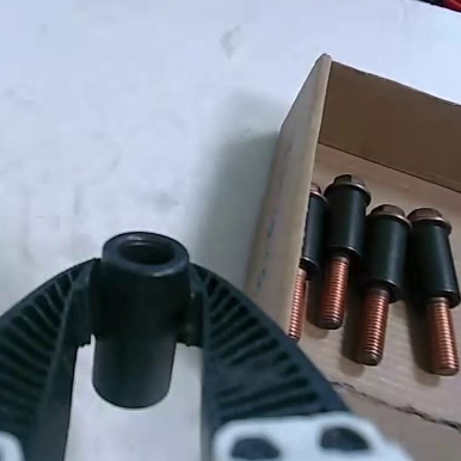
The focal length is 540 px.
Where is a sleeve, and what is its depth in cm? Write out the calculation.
Position in the image: (139, 321)
Edges: (137, 408), (145, 231)
Size in the image = √((145 − 137)² + (408 − 231)²) = 177 px
Real size ≈ 4.3 cm
Depth = focal length × real size ÷ size in the image = 540 × 4.3 ÷ 177 = 13.1 cm
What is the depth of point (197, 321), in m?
0.12
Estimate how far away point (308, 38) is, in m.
0.35
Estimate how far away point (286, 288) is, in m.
0.17
